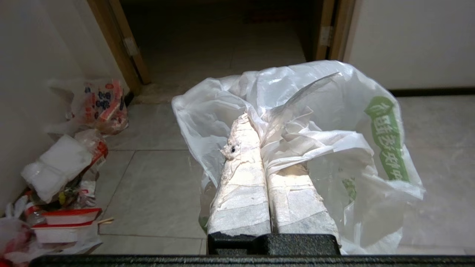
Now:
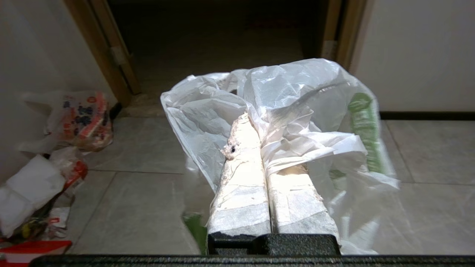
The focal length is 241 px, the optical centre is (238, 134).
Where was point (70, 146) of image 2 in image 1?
[91, 129]
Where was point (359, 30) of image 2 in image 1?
[353, 14]
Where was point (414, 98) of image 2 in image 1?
[404, 76]
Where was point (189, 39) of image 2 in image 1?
[192, 34]
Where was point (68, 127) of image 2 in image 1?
[89, 111]
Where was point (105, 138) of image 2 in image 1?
[122, 122]
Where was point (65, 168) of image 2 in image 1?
[89, 147]
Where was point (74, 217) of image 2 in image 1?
[100, 190]
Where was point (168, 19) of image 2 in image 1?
[169, 16]
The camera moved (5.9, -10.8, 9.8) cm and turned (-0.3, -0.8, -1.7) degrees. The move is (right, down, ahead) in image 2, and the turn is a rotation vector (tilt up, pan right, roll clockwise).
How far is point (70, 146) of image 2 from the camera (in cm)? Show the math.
Same point in image 1: (91, 129)
Lens distortion: small
With the camera's turn undone = (91, 129) rotated by (0.3, 0.8, 1.7) degrees = (96, 124)
Disparity in x = 96 − 70 = 26 px
Pixels from centre = 96 − 238 = -142 px
Depth = (focal length × move right − pixels from centre × move ahead) ÷ disparity = (241 × 5.9 − (-142) × 9.8) ÷ 26 = (1421.9 − (-1391.6)) ÷ 26 = 2813.5 ÷ 26 = 108.2 cm
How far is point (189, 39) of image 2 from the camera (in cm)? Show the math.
Same point in image 1: (192, 34)
Lens distortion: small
With the camera's turn undone = (192, 34) rotated by (0.3, 0.8, 1.7) degrees = (198, 31)
Disparity in x = 198 − 189 = 9 px, too small to triangulate
Depth ≈ 203.0 cm
